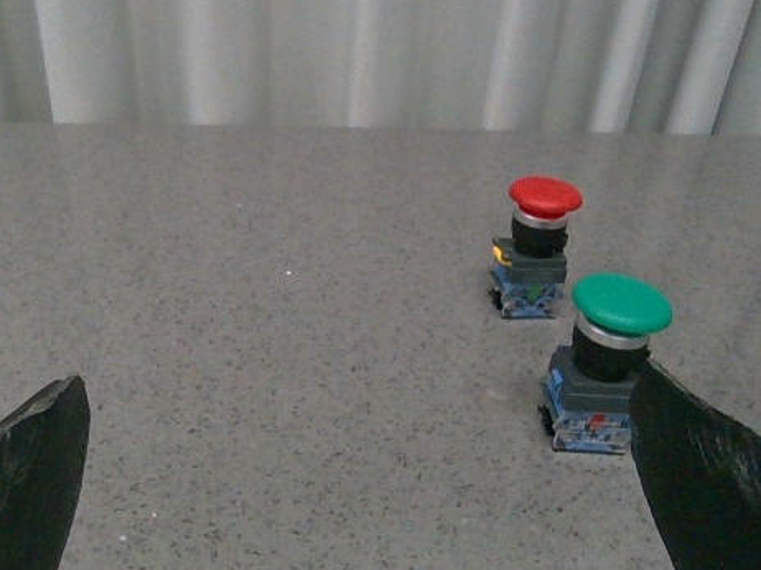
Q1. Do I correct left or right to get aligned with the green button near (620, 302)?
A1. right

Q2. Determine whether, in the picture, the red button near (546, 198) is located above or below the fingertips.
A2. Above.

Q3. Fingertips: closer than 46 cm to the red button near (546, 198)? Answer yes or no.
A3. Yes.

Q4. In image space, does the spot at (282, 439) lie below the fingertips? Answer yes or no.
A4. Yes.

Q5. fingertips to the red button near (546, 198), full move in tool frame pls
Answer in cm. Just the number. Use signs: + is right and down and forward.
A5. (12.7, 8.1, 23.5)

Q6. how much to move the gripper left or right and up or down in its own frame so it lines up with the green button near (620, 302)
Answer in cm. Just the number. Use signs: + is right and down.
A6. (12.2, 7.9)

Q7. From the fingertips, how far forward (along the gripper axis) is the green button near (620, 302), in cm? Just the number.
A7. 13.6

